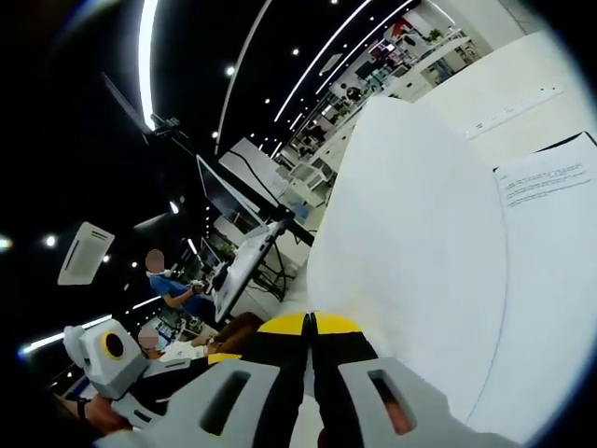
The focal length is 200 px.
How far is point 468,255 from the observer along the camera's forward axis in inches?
5.81

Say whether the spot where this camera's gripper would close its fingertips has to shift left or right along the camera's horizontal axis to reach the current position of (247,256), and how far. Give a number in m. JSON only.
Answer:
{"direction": "left", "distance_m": 0.152}

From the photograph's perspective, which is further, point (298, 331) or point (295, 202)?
point (295, 202)

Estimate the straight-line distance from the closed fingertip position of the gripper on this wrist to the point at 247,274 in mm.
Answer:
314

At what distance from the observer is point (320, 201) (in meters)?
3.483

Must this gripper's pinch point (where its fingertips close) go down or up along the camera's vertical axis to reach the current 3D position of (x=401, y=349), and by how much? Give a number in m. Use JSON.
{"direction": "down", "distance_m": 0.054}

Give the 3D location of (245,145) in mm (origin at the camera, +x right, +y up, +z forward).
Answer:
(-1518, 2122, 4544)

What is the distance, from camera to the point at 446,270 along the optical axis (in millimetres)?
164

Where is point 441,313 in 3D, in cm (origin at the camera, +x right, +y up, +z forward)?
(12.5, -7.8, 13.8)

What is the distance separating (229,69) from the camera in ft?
6.863

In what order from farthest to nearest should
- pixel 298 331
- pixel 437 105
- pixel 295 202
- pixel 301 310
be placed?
pixel 295 202, pixel 437 105, pixel 301 310, pixel 298 331

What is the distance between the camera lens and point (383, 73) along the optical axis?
3672mm

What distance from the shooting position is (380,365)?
0.055m

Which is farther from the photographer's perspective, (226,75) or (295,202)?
(295,202)

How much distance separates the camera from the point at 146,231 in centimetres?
116.3

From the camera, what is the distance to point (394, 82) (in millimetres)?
2022

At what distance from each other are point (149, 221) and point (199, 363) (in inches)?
62.49

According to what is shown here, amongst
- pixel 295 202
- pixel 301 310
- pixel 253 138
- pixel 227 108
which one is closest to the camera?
pixel 301 310

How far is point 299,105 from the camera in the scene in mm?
5061

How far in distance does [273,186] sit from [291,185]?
99.2 cm

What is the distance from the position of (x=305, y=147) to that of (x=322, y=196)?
7.571 ft

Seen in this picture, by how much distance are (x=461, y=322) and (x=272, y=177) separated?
15.013 ft

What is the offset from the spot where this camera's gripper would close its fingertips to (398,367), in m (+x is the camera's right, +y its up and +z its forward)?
(0.029, 0.012, -0.074)

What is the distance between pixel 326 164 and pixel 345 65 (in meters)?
4.348

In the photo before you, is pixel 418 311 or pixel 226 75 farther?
pixel 226 75

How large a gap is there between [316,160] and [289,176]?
31.54 inches

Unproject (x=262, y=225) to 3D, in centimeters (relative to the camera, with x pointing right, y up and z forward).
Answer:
(-9.4, 0.7, 42.5)
